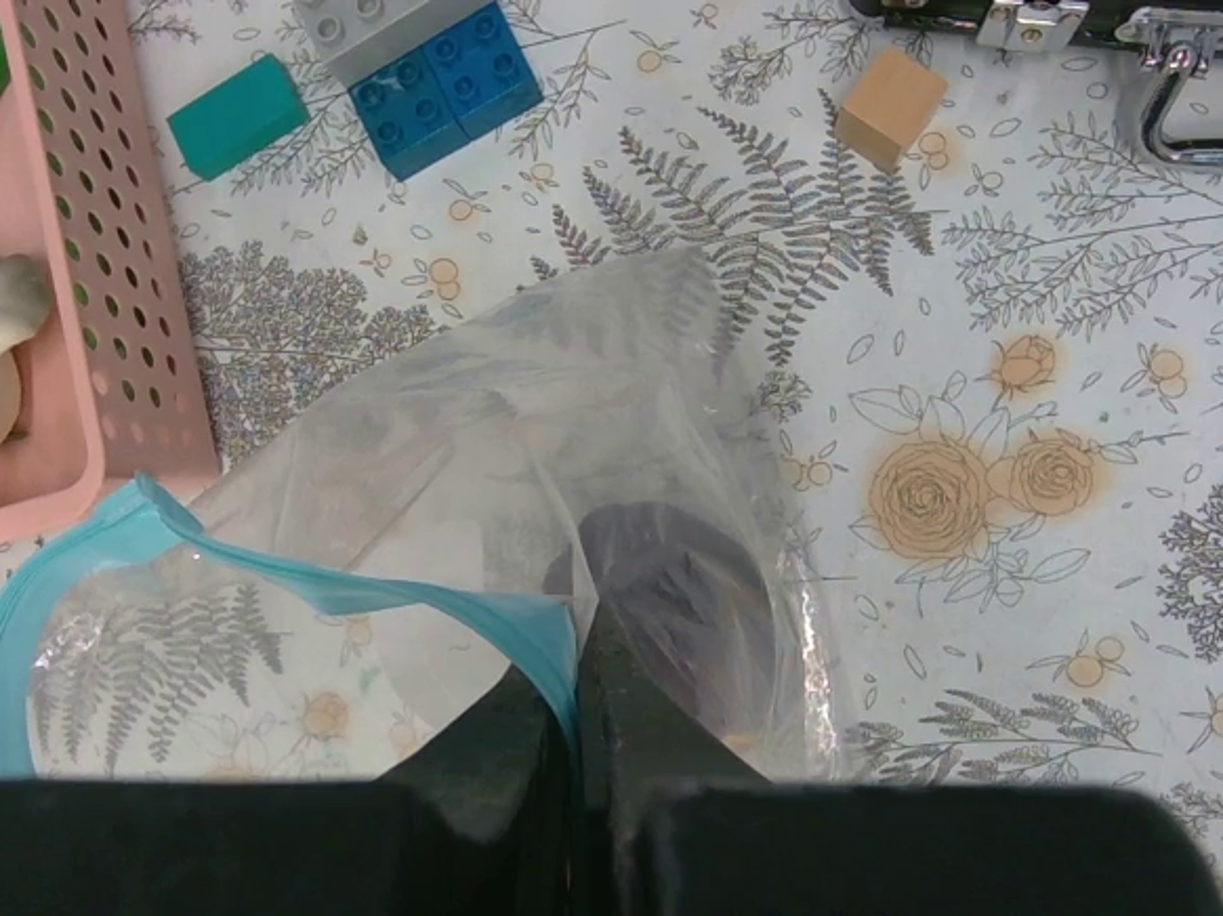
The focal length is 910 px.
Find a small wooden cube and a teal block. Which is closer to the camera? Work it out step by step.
Small wooden cube: pixel (892, 106), depth ≈ 29.7 cm
Teal block: pixel (236, 114), depth ≈ 34.7 cm
Comparison: 29.7 < 34.7
Answer: small wooden cube
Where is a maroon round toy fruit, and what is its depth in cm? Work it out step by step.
Location: (673, 599)
Edges: (629, 505), (765, 723)
Span in pixels = √((765 − 629)² + (723 − 505)²) = 257 px
True span ≈ 9.2 cm
Depth = focal length × true span / span in pixels = 910 × 9.2 / 257 = 32.6 cm
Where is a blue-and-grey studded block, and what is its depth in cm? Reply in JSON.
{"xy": [452, 74], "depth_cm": 32.5}
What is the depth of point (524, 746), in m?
0.087
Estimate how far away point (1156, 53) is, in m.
0.279
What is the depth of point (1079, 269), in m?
0.308
